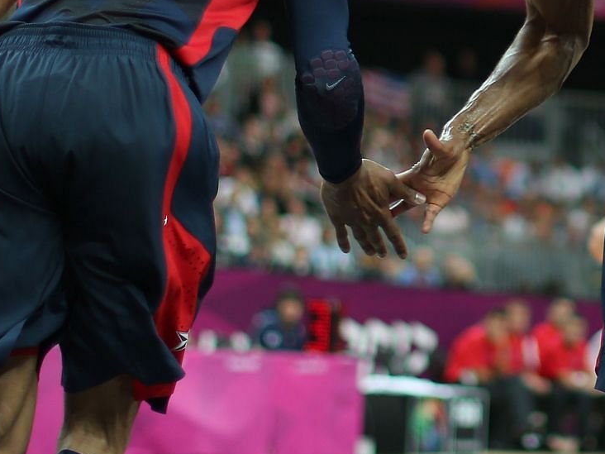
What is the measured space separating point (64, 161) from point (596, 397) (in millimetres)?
16544

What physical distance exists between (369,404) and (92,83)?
13.3 m

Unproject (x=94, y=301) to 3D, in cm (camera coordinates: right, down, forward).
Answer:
(-40, 14, 355)

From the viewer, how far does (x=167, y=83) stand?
359 cm

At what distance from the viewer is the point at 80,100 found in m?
3.50

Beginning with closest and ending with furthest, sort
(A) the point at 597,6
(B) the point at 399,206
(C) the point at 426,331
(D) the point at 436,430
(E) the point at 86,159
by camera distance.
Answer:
(E) the point at 86,159 < (B) the point at 399,206 < (D) the point at 436,430 < (C) the point at 426,331 < (A) the point at 597,6

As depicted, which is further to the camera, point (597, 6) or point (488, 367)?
point (597, 6)

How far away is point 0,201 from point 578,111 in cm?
2496

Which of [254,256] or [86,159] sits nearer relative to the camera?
[86,159]

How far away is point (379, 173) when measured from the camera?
168 inches

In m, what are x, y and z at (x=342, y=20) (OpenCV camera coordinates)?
(0.09, -0.44, 3.85)

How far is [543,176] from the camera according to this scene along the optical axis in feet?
86.5

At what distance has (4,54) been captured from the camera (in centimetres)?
364

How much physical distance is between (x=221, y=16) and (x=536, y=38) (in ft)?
3.78

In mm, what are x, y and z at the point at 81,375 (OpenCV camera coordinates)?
(-438, 293, 3621)

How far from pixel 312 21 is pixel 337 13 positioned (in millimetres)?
66

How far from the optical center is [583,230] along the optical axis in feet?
79.3

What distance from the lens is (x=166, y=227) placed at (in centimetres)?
355

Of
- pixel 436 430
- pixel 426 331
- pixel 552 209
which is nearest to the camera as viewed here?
pixel 436 430

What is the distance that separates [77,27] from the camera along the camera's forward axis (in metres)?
3.63

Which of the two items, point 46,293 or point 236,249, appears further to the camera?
point 236,249

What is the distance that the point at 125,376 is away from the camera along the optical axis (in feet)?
12.0

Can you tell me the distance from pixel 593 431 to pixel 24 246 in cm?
1642
